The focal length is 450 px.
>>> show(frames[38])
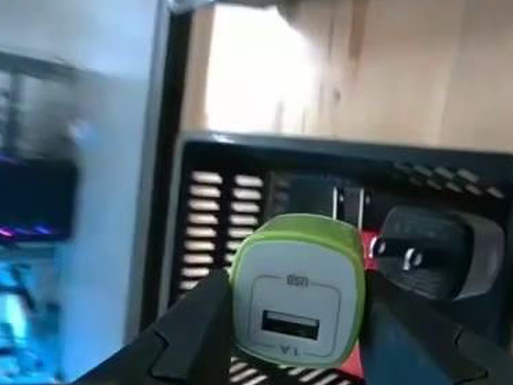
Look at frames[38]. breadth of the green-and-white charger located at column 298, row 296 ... 2.8 centimeters
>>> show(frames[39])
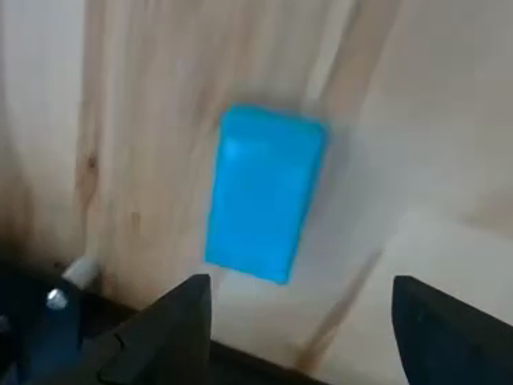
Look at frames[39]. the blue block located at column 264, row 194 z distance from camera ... 16.6 centimeters
